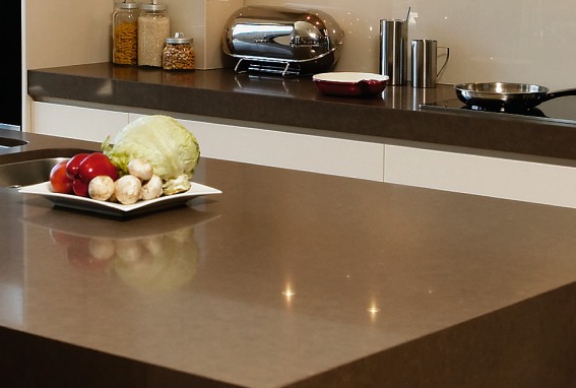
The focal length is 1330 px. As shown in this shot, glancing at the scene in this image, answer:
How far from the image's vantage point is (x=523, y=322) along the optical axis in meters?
1.62

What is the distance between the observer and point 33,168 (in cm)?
263

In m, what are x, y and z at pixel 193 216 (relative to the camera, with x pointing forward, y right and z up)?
(2.11, -0.15, -0.04)

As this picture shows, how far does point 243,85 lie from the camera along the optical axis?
4.01 meters

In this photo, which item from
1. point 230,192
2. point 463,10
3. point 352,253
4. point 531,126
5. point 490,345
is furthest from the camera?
point 463,10

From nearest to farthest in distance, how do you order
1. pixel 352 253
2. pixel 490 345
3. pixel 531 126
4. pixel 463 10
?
pixel 490 345, pixel 352 253, pixel 531 126, pixel 463 10

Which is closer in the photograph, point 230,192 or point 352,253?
point 352,253

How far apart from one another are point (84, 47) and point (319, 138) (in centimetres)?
120

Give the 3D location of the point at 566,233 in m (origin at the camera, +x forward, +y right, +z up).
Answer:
(2.00, 0.41, -0.06)

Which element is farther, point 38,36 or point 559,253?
point 38,36

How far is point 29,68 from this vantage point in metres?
4.31

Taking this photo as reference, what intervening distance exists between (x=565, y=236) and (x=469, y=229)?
0.14 meters

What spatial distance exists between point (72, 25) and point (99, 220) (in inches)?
98.5

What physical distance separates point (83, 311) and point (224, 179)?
0.94m

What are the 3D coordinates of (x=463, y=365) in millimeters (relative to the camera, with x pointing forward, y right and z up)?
(1522, 198, -193)

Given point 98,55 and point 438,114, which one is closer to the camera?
point 438,114

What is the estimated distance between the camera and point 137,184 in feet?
6.82

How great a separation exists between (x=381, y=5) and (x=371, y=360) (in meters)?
3.00

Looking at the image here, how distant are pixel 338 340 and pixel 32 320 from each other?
0.35m

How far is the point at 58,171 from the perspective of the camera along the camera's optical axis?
2.16 m

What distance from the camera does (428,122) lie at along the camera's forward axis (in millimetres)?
3471

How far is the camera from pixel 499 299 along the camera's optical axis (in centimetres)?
162

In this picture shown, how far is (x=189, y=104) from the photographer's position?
3936 millimetres
